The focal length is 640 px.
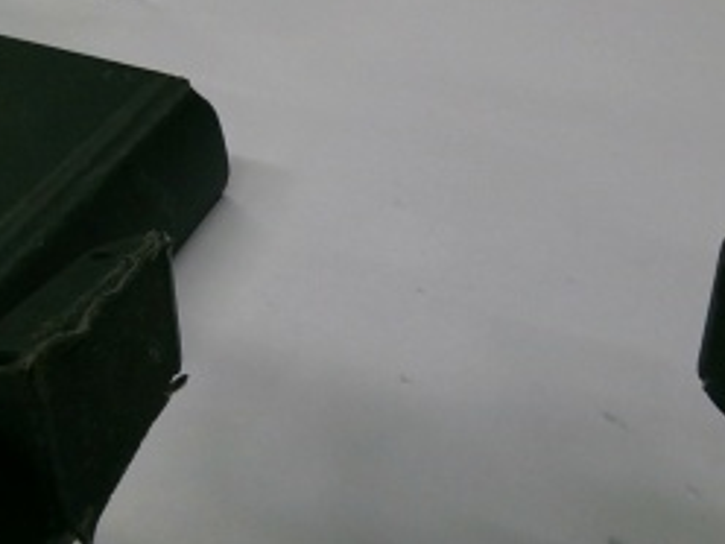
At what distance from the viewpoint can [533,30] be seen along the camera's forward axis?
244 millimetres

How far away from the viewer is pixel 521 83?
22.1cm

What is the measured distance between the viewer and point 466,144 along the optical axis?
199mm

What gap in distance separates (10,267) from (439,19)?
190mm

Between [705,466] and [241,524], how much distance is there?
0.312ft

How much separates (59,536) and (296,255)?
0.110m

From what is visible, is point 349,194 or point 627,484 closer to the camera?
point 627,484

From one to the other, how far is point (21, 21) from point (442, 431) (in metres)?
0.233

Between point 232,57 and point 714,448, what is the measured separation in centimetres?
19.8

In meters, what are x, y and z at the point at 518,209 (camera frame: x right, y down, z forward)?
(0.045, -0.018, 0.181)

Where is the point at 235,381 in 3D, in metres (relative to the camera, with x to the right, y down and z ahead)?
(-0.029, 0.025, 0.147)

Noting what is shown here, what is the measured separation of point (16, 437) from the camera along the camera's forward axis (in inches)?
2.47

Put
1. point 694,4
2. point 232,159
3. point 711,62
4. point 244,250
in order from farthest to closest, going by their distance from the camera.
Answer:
point 694,4 > point 711,62 > point 232,159 > point 244,250

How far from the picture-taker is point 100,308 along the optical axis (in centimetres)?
7.4

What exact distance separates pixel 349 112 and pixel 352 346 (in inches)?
3.65

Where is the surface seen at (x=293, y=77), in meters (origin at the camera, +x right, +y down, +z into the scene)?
(-0.024, -0.070, 0.225)

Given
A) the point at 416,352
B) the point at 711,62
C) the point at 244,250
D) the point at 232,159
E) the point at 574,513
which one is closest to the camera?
the point at 574,513

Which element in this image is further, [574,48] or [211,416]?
[574,48]

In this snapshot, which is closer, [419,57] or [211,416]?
[211,416]

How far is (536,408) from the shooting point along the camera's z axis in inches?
5.53

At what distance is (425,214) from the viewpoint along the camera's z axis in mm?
180

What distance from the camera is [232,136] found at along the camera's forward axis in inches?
8.05

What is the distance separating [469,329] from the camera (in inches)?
6.08
